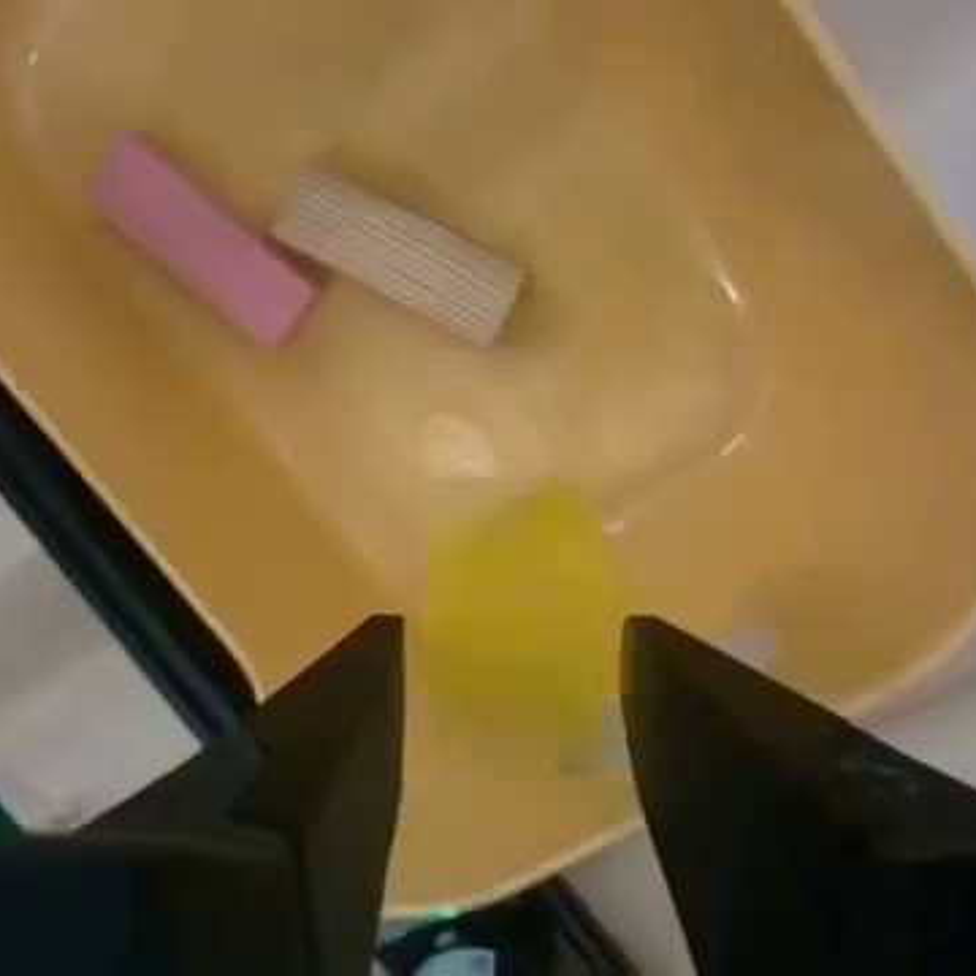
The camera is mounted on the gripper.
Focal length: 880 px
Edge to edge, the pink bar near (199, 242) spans 1.0 inches.
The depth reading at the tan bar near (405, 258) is 10.1 inches.
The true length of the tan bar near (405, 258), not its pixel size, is 2.9 inches.
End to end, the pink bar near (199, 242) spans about 3.0 inches.
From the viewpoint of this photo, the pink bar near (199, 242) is 10.5 inches away.
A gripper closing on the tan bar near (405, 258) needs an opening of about 1.0 inches.
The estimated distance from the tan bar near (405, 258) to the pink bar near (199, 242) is 2.5 inches.
